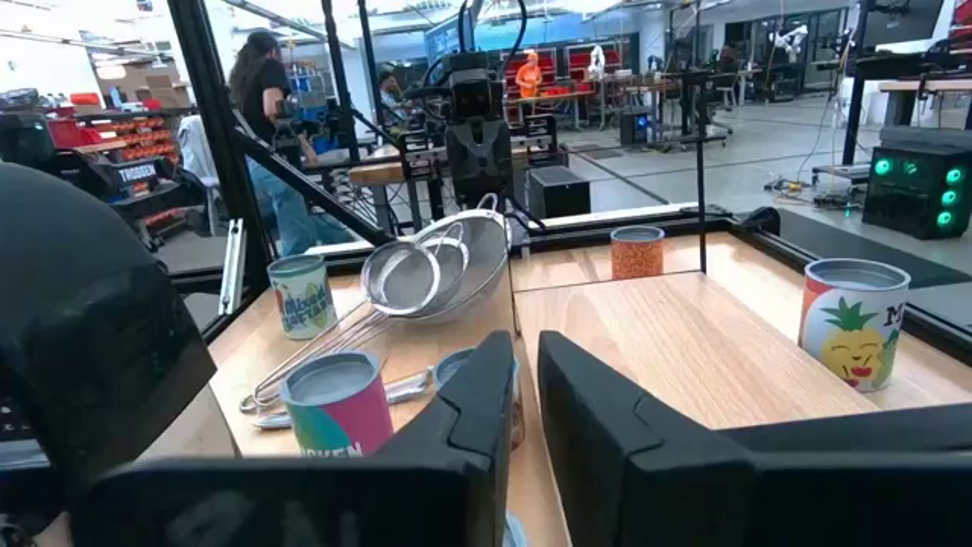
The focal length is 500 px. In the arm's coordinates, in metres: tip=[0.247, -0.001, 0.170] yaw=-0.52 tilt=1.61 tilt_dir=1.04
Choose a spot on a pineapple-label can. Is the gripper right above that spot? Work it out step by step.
Pineapple-label can: pixel (855, 289)
Where the gripper would land: below the image
Error right in the image ≈ 0.249 m
Error up in the image ≈ 0.234 m
Image right, in the arm's axes = (cos(yaw), sin(yaw)) = (cos(-0.52), sin(-0.52)) = (0.868, -0.497)
Image up, in the arm's axes = (-sin(yaw), cos(yaw)) = (0.497, 0.868)
Move = error right × image right + error up × image up = 0.249 × (0.868, -0.497) + 0.234 × (0.497, 0.868) = (0.332, 0.079) m
New position = tip + move = (0.247, -0.001) + (0.332, 0.079) = (0.579, 0.078) m
Length of the move = √(0.332² + 0.079²) = 0.341 m
Lined up (within 0.02 m)? 0.341 ≥ 0.02, so no
